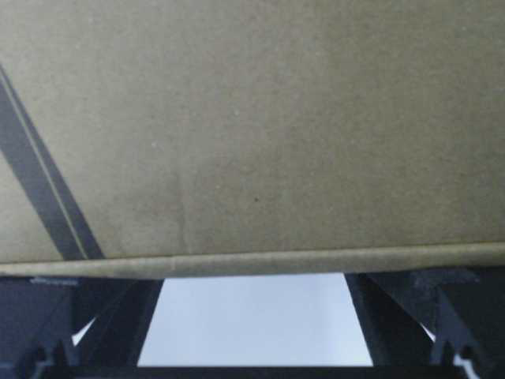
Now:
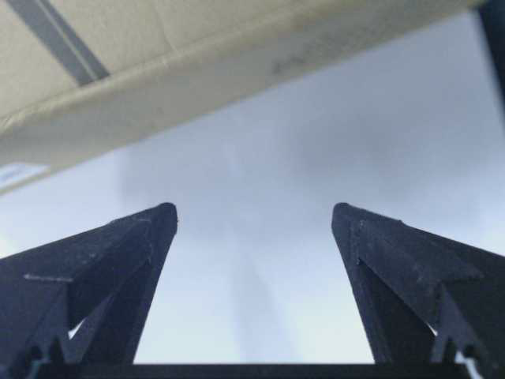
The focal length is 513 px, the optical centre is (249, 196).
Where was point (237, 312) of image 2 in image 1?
out of view
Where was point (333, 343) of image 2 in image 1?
out of view
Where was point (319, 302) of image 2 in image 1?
out of view
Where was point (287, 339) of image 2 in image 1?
out of view
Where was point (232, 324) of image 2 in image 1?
out of view
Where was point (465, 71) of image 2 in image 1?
out of view
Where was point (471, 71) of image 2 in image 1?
out of view
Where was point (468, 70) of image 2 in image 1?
out of view
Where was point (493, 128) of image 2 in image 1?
out of view
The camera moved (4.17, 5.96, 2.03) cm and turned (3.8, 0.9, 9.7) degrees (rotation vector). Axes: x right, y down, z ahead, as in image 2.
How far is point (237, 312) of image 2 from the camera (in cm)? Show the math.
Same point in image 1: out of view, so can't triangulate
Estimated depth: about 26.3 cm
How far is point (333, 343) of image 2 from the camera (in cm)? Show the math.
Same point in image 1: out of view, so can't triangulate
Estimated depth: about 26.3 cm
